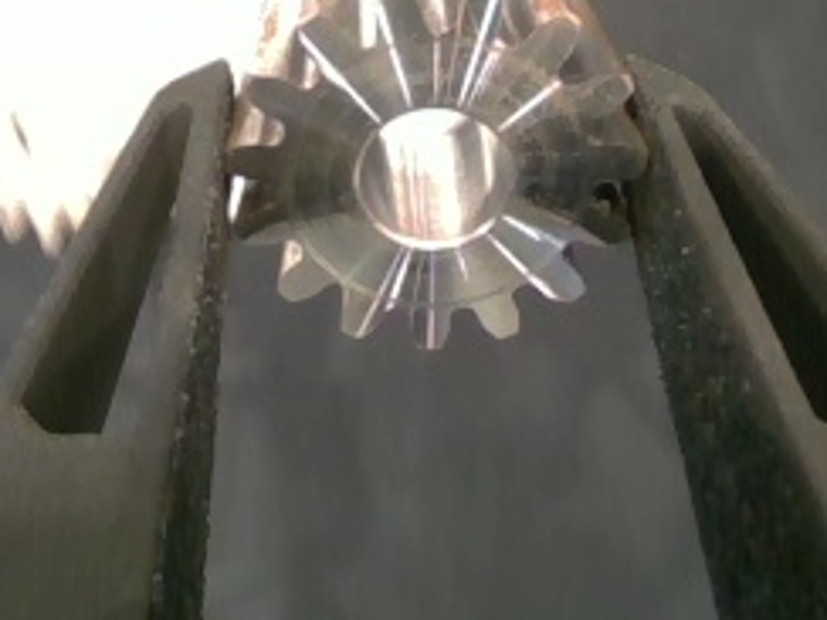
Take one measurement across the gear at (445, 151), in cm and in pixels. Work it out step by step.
Real size: about 3.9 cm
Edge pixels: (286, 250), (609, 51)
Size in the image = sqrt((609 - 286)^2 + (250 - 51)^2) = 379 px
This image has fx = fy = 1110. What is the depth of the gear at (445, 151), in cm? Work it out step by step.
Distance = focal length * real size / size in the image = 1110 * 3.9 / 379 = 11.4 cm
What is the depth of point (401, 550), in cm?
25.3
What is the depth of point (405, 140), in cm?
10.8
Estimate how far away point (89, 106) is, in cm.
22.2
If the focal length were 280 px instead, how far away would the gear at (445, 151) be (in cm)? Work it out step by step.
Distance = focal length * real size / size in the image = 280 * 3.9 / 379 = 2.9 cm
